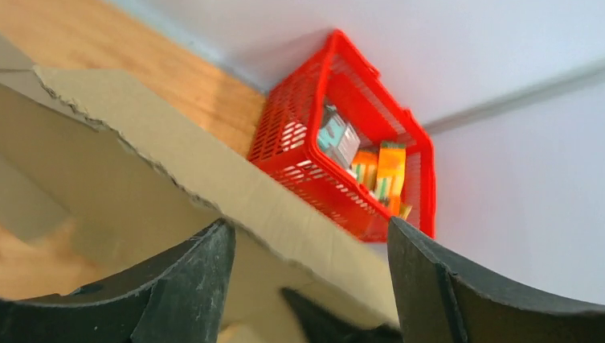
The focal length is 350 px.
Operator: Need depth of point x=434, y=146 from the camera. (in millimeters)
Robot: Close to 990 mm.
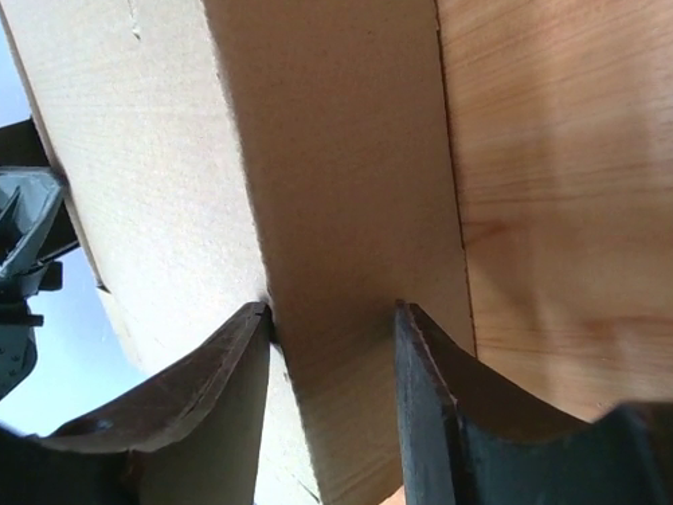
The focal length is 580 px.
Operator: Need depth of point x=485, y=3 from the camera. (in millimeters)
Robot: Close to 122 mm.
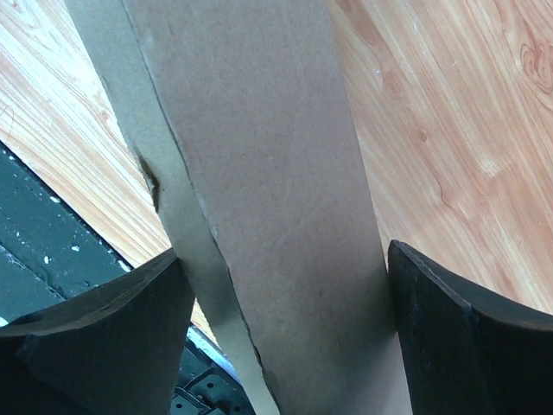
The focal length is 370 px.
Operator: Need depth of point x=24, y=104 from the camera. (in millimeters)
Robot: Close to 277 mm.
